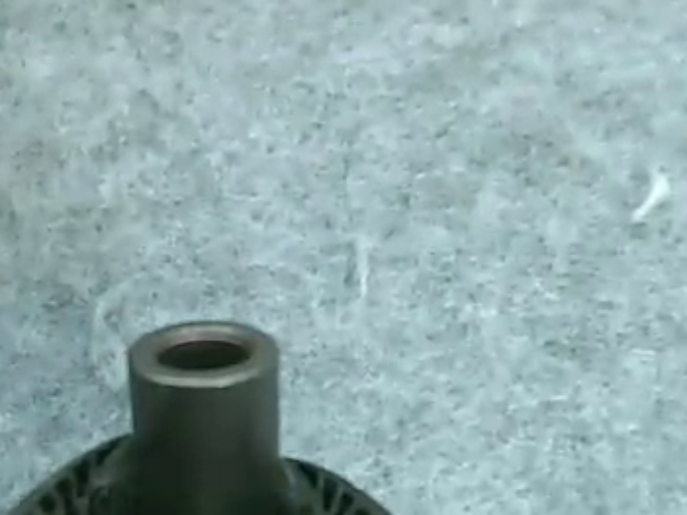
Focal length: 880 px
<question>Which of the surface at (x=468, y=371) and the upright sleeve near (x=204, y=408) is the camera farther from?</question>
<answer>The surface at (x=468, y=371)</answer>
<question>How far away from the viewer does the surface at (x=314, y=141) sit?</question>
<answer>19 cm</answer>
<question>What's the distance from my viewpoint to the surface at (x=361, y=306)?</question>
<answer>18 cm</answer>
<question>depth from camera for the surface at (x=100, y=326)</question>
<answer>18 cm</answer>
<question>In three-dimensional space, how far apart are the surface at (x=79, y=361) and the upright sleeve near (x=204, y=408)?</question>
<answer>9 cm</answer>
